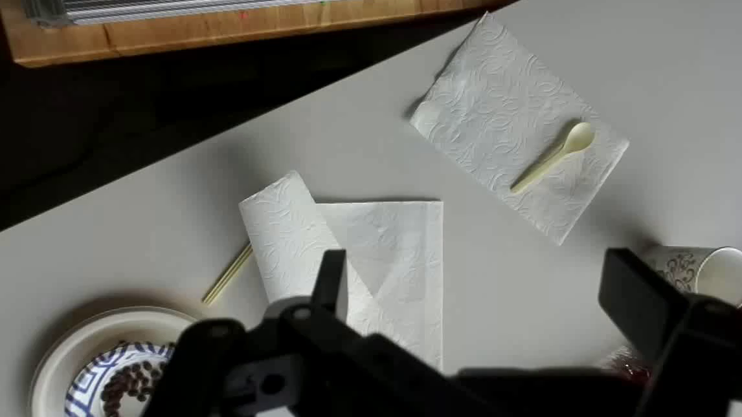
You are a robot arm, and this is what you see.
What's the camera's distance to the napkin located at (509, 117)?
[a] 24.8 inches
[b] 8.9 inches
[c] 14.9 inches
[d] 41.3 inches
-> [a] 24.8 inches
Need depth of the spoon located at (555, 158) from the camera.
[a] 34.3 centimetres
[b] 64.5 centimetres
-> [b] 64.5 centimetres
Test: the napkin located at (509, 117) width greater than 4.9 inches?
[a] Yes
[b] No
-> [a] Yes
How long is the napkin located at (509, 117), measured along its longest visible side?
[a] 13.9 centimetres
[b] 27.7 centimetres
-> [b] 27.7 centimetres
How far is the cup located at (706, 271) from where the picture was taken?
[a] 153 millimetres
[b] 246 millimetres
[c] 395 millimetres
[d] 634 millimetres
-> [d] 634 millimetres
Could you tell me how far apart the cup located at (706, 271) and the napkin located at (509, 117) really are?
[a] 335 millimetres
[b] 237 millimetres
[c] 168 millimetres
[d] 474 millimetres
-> [a] 335 millimetres
